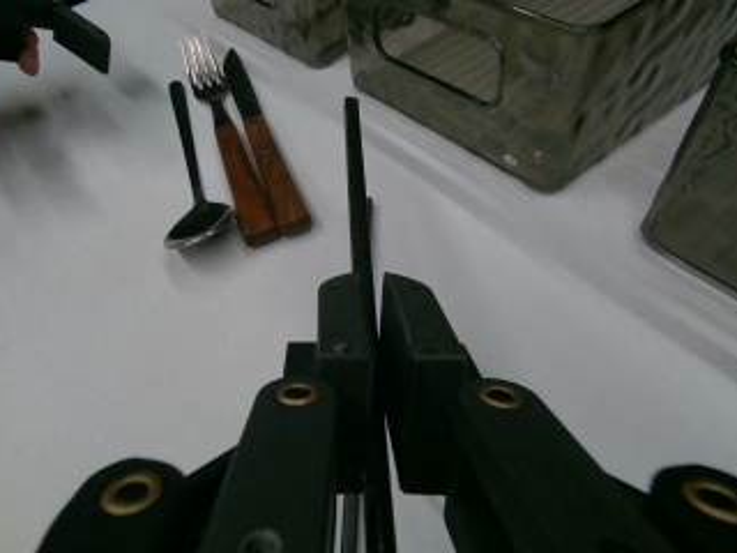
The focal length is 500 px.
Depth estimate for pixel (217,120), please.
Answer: 29.5 cm
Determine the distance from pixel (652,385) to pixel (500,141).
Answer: 12.1 cm
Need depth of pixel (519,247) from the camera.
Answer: 21.8 cm
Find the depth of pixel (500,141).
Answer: 23.7 cm
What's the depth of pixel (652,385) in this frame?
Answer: 17.7 cm
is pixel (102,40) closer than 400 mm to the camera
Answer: yes
